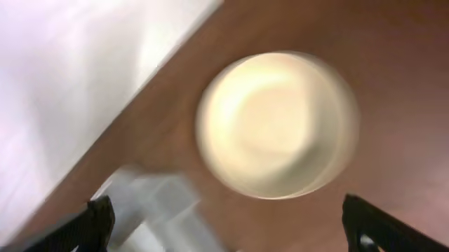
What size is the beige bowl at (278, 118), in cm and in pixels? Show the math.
Actual span ≈ 24.6 cm
Edges: (196, 125), (357, 125)
Span in the image = 357 - 196 = 161 px
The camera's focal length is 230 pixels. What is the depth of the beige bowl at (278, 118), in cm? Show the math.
Depth = focal length × actual span / span in the image = 230 × 24.6 / 161 = 35.1 cm
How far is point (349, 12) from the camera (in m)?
0.320
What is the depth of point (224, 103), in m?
0.359
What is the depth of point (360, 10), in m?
0.315
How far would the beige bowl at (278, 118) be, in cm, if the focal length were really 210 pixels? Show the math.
Depth = focal length × actual span / span in the image = 210 × 24.6 / 161 = 32.1 cm
